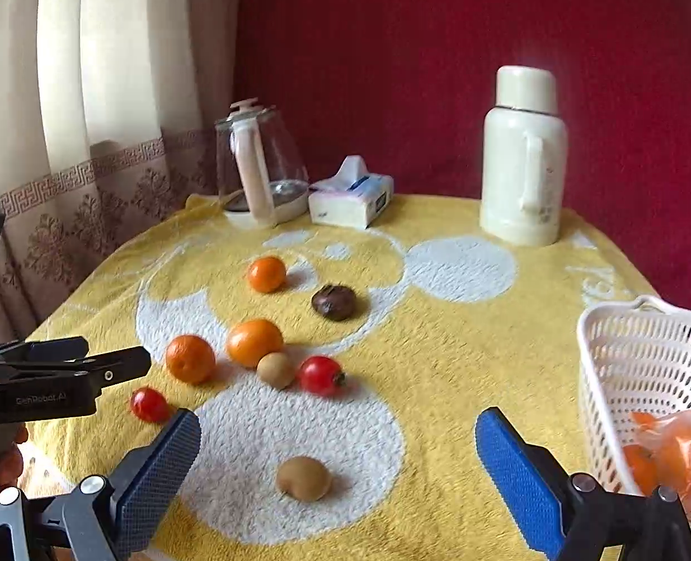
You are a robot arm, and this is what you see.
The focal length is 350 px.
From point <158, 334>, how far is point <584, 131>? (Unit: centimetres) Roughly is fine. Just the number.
107

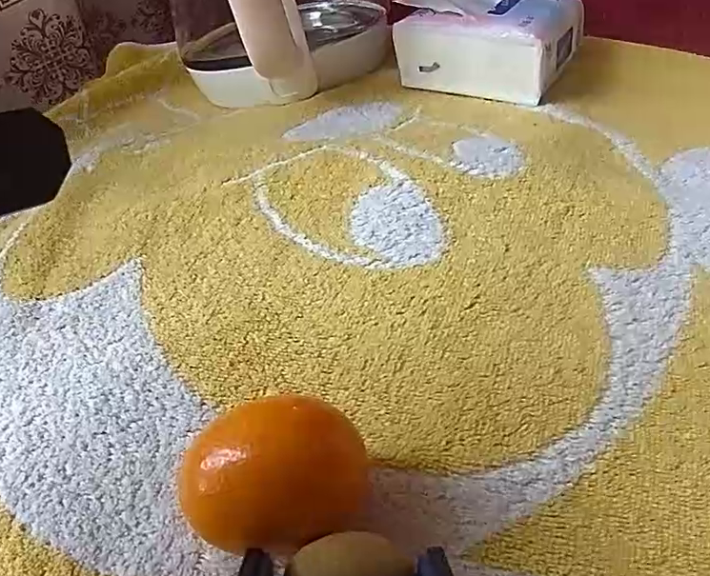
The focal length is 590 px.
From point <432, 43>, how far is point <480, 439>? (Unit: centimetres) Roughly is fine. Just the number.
26

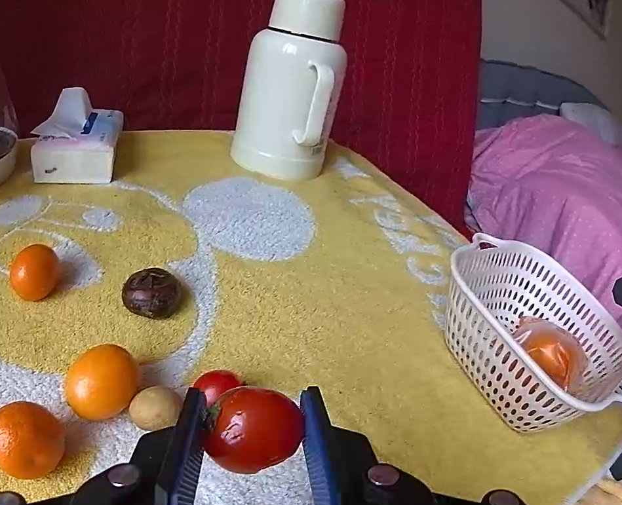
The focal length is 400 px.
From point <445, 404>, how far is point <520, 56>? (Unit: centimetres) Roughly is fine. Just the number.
191

